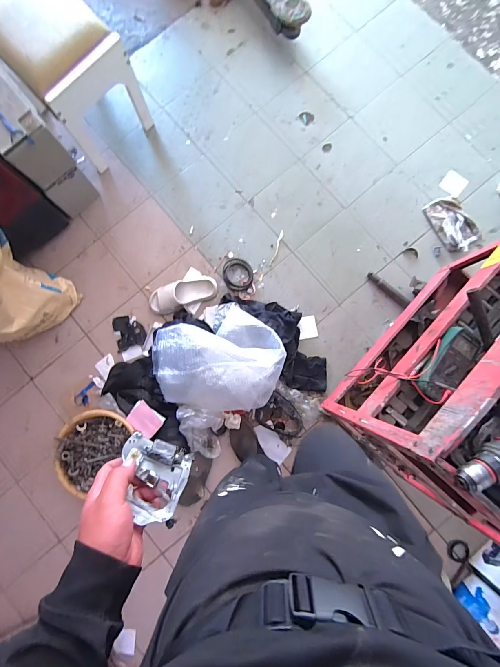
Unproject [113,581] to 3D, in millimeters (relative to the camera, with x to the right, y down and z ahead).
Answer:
(-147, 265, 339)

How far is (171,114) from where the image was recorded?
4.764 feet

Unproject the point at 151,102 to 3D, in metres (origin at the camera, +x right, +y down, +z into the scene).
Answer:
(-0.450, -1.049, 1.457)

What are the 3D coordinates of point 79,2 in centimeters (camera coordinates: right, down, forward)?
(-59.2, -114.3, 109.6)

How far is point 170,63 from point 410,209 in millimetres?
1280

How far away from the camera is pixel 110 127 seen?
143.0cm

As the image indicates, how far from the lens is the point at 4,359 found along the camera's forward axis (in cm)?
133.0

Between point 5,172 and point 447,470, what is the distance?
1425 mm

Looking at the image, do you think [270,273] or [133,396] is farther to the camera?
[270,273]

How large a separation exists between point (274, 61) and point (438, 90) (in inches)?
29.14

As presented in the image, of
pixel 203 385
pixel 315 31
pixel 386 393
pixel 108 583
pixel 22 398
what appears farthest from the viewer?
pixel 315 31

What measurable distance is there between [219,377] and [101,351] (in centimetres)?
55.0

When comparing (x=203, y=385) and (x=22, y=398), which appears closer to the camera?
(x=203, y=385)

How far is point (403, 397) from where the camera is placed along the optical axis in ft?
2.98

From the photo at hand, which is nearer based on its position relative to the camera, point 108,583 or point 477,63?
point 108,583

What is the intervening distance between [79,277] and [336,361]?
115.7 cm

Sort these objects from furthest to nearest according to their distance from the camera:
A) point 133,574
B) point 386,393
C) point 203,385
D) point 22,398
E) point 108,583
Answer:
point 22,398
point 203,385
point 386,393
point 133,574
point 108,583

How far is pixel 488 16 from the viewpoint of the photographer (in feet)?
4.97

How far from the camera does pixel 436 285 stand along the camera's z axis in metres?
1.22

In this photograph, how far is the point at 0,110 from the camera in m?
0.99

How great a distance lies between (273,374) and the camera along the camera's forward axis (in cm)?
124.0

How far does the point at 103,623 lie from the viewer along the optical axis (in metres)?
0.31

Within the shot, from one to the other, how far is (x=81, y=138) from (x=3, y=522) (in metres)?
1.59
